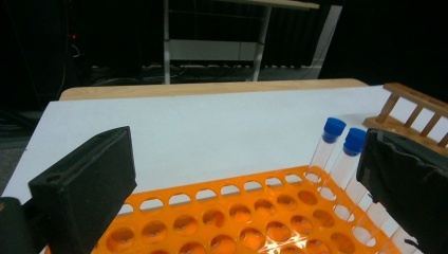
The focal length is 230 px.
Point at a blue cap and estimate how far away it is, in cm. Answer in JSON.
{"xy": [335, 125], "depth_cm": 19.7}
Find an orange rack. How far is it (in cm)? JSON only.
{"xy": [262, 213], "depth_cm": 19.5}
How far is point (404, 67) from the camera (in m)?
1.089
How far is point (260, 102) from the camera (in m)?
0.467
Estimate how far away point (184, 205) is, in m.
0.187
